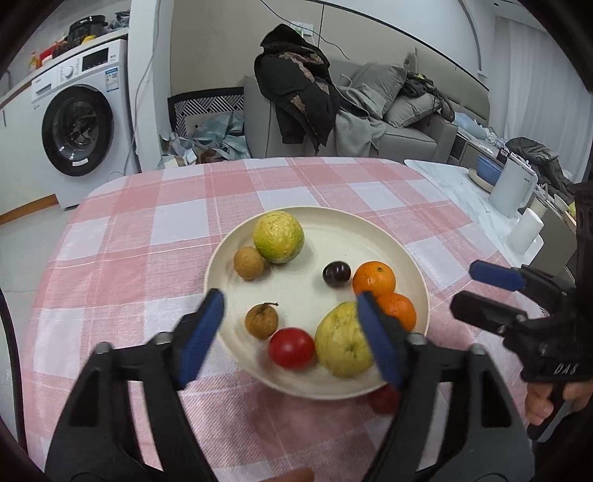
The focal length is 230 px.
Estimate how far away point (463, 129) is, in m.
1.364
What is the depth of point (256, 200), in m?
0.311
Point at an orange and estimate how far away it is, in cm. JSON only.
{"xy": [373, 278], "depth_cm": 18.5}
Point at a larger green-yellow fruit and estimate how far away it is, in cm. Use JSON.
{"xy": [278, 237], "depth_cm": 20.1}
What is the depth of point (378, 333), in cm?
8.0
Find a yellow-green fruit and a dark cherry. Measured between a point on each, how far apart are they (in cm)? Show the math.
Yellow-green fruit: pixel (342, 339), depth ≈ 13.0 cm
Dark cherry: pixel (336, 273), depth ≈ 20.2 cm
Difference across the image ≈ 3.2 cm
Depth difference = 20.2 - 13.0 = 7.2 cm
Distance = √(difference across the image² + depth difference²) = √(3.2² + 7.2²) = 7.9 cm
